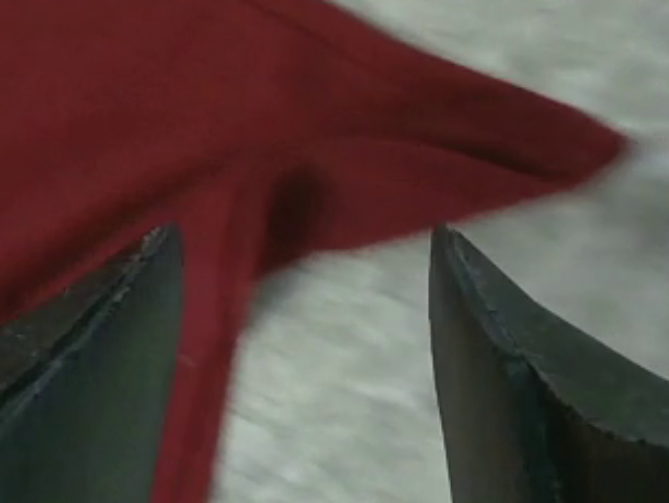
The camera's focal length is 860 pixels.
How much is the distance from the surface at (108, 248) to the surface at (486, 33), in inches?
4.4 in
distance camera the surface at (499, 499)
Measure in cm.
8.9 cm
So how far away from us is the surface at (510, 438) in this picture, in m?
0.082 m
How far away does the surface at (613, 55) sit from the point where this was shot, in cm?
19.5 cm
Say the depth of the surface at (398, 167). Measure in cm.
21.0 cm
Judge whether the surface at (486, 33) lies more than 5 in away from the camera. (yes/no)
yes
